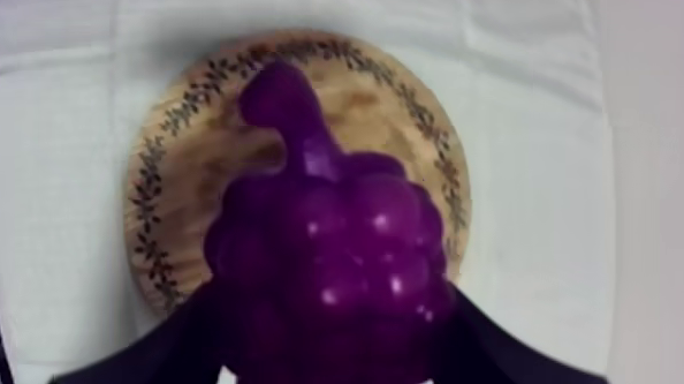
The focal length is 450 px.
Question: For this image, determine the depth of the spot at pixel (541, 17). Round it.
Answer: around 44 cm

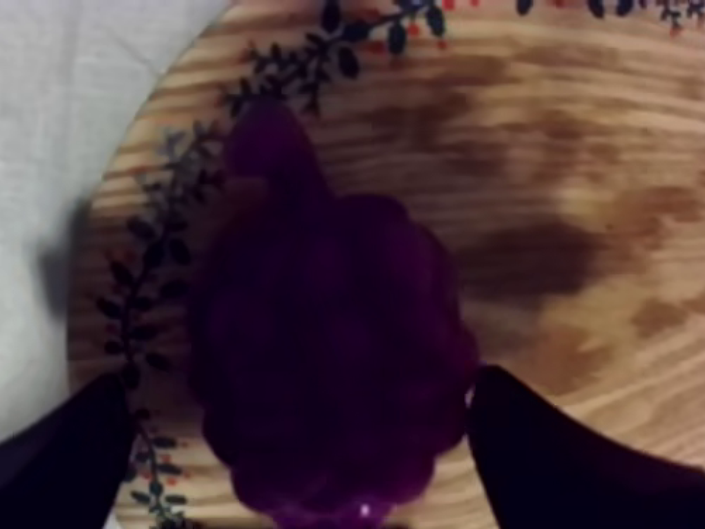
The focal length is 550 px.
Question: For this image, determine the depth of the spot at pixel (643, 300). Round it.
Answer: around 17 cm

